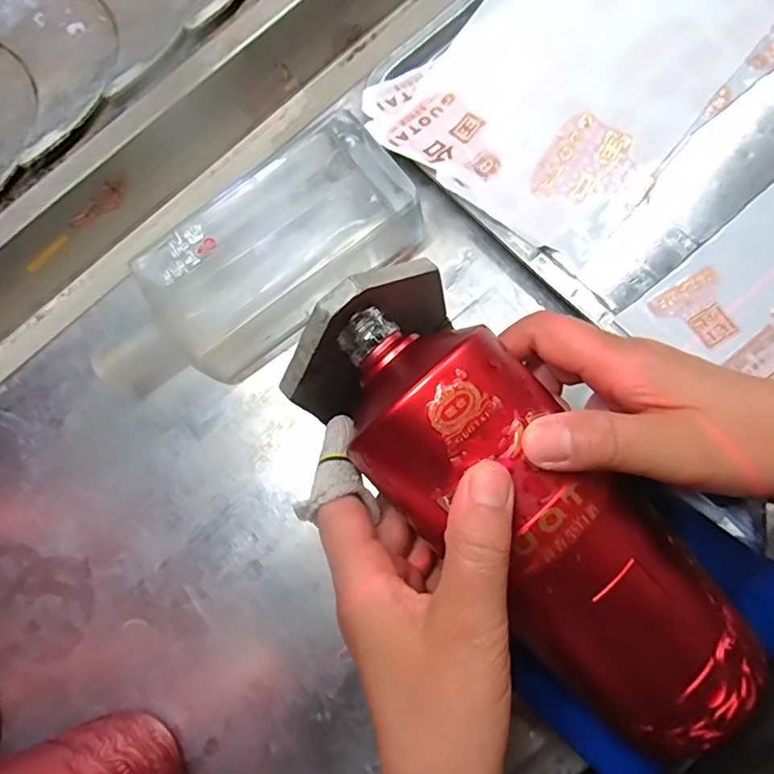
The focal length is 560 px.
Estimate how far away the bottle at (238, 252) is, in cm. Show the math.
Endpoints: (106, 383), (399, 165)
Actual size ≈ 23.8 cm
Size in pixels = √((399 − 106)² + (383 − 165)²) = 365 px
Depth = focal length × actual size / size in pixels = 560 × 23.8 / 365 = 36.5 cm
